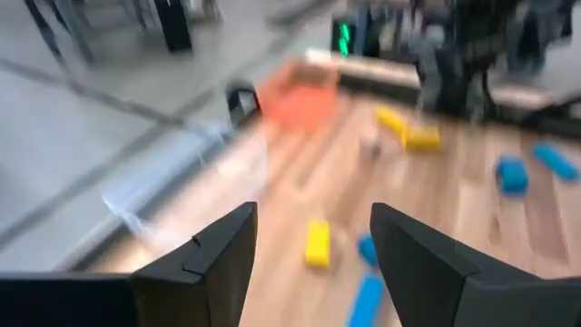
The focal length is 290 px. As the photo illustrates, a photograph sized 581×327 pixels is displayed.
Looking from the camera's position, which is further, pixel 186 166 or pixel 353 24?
pixel 353 24

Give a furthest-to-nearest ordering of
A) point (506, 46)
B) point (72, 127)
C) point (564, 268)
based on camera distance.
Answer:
point (72, 127) → point (506, 46) → point (564, 268)

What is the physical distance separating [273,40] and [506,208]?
3.46 metres

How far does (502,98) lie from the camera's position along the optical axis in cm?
58.6

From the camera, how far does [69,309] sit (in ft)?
0.12

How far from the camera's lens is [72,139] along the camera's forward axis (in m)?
2.10

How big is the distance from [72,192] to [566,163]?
2148mm

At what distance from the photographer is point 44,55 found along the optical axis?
3.23m

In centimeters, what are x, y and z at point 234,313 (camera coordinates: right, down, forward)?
(-1.6, 4.0, 8.0)

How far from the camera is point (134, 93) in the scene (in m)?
2.59

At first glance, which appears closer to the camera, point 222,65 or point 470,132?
point 470,132

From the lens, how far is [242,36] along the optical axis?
11.789 ft

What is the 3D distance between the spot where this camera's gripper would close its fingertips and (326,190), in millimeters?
364

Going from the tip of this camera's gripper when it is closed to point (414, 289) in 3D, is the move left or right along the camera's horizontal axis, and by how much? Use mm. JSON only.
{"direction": "right", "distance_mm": 23}

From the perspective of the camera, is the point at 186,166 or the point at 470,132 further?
the point at 470,132

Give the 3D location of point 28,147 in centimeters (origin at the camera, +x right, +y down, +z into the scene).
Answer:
(-183.9, -13.0, 202.9)

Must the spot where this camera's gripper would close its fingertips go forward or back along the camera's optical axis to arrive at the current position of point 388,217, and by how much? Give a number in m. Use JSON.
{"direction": "back", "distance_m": 0.018}

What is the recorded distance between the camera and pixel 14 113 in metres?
2.35

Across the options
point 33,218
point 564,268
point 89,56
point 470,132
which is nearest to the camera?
point 564,268

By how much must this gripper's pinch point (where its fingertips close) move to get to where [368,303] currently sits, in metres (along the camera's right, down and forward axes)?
(0.073, 0.132, 0.213)

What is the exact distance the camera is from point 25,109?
241.2cm

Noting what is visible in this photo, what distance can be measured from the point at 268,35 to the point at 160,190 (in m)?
3.53

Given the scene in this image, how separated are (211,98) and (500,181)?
2353mm

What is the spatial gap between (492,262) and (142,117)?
2.58 metres

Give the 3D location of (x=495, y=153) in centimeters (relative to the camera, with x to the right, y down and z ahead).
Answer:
(36.4, -2.2, 52.3)

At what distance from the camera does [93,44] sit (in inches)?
135.78

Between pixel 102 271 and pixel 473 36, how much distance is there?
60.1 cm
